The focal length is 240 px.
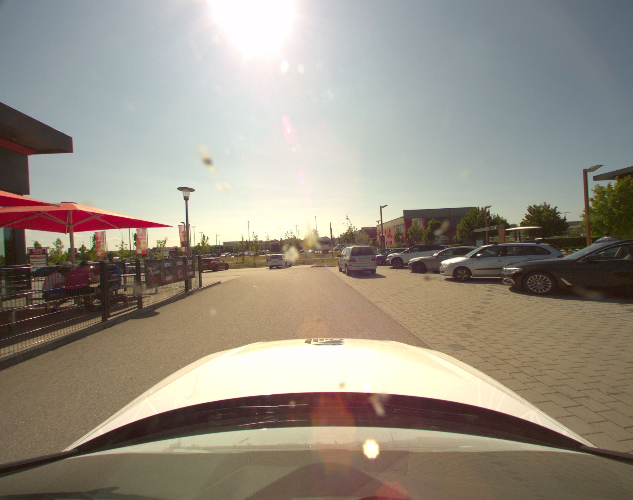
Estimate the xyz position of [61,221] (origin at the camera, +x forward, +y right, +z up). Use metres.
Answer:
(7.12, -7.80, 0.81)

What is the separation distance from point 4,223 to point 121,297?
4.68 meters

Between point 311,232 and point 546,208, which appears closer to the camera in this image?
point 546,208

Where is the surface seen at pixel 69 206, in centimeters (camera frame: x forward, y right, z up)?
(622, -660, 108)

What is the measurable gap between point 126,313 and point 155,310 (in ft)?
2.40

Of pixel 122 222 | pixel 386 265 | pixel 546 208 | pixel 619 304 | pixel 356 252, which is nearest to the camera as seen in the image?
pixel 619 304

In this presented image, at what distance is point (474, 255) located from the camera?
966 centimetres

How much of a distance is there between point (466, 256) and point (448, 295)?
3981 mm

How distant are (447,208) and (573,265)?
7403cm

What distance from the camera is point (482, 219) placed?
32.0 m

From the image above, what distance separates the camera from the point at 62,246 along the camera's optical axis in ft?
128

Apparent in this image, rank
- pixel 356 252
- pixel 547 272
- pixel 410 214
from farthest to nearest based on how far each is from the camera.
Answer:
pixel 410 214 → pixel 356 252 → pixel 547 272

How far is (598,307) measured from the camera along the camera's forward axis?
518cm

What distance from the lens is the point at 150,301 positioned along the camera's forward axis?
23.4 ft

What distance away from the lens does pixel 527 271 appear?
7210mm

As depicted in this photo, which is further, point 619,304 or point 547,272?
point 547,272

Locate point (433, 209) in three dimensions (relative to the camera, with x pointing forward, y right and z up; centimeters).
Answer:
(7169, 3396, 1171)

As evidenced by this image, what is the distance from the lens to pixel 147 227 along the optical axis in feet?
30.7

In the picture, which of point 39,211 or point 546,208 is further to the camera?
point 546,208

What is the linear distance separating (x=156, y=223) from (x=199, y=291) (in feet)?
9.64

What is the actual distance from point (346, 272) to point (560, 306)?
964 cm

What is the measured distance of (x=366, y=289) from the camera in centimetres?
902

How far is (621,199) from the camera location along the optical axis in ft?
47.6
